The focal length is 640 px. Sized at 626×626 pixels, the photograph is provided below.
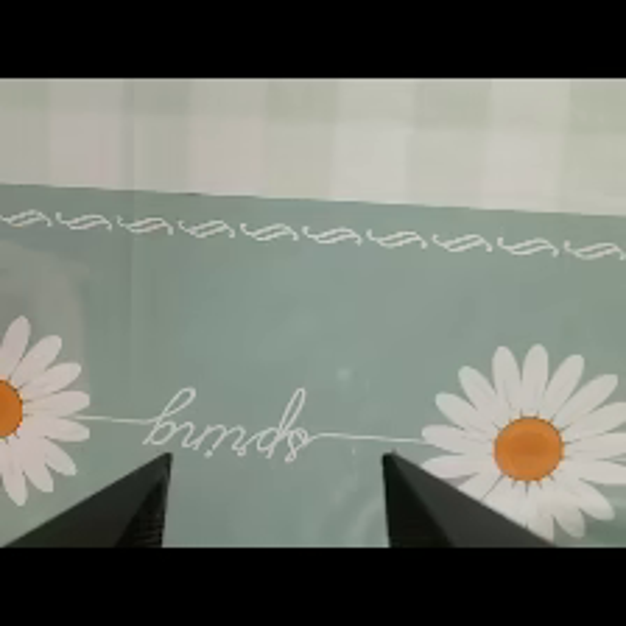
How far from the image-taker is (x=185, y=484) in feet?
1.275

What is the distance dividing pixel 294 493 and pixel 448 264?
16.0 cm

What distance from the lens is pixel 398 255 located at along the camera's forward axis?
14.02 inches

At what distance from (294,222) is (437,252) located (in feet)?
0.265

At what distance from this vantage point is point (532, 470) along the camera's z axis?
1.211 ft

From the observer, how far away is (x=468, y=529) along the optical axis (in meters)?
0.139

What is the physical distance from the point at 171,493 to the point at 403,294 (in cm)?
18.2

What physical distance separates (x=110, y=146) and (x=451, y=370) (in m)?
0.230

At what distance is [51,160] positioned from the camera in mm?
363

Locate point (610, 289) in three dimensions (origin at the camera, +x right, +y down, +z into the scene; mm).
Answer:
(184, -33, 350)

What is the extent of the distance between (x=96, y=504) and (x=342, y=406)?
0.236 meters

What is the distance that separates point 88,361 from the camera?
1.248 feet

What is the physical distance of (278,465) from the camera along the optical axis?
0.382 metres

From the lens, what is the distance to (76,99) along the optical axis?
35.6cm

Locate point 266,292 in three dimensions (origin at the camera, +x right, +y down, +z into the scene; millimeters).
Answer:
(-3, -33, 366)

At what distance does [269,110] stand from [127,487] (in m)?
0.251

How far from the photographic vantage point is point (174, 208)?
0.362 m

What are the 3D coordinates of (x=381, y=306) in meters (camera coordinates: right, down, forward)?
(0.062, -0.025, 0.362)
